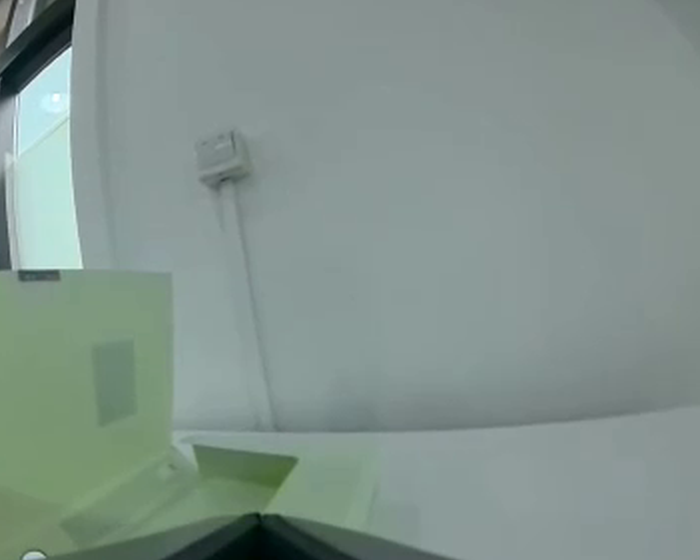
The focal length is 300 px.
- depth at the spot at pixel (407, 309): 19.4 inches
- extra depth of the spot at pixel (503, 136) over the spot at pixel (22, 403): 14.5 inches
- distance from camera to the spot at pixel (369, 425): 18.9 inches
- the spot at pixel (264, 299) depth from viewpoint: 20.0 inches
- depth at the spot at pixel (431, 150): 20.1 inches
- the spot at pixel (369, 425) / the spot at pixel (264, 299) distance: 11.2 inches
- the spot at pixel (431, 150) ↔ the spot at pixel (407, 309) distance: 10.3 inches
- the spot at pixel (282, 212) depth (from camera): 20.3 inches
